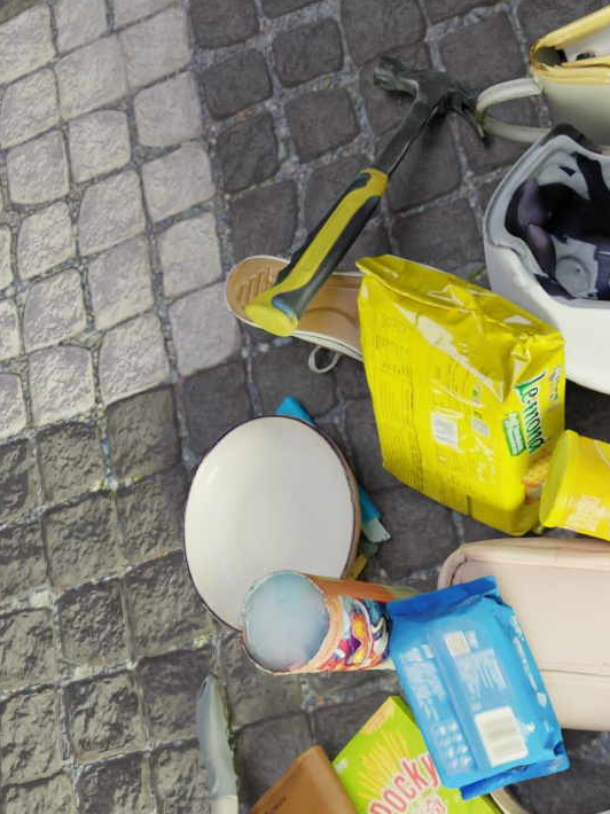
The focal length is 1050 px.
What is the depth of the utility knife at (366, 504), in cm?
93.8
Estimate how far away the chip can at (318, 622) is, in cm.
79.5
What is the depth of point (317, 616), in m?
0.91
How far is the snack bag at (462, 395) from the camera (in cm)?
80.4
